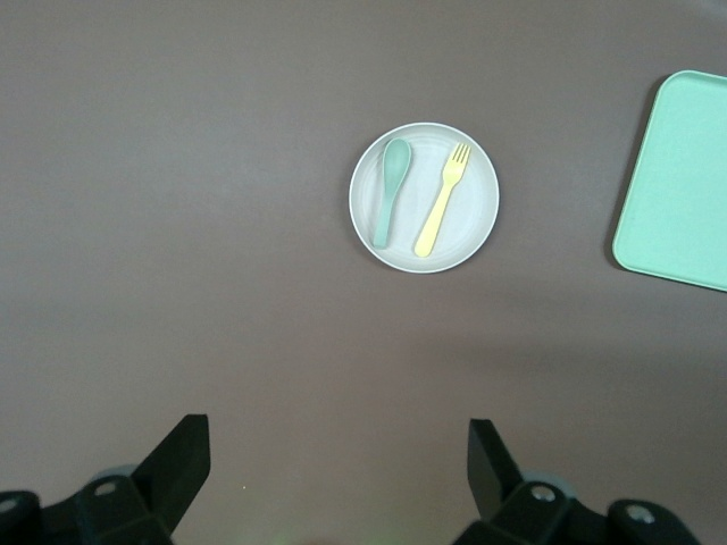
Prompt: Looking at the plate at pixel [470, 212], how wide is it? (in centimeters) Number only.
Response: 20.2

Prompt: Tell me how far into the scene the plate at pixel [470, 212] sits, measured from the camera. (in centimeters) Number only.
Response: 60.6

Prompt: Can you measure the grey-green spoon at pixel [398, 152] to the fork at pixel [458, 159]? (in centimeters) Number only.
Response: 8.2

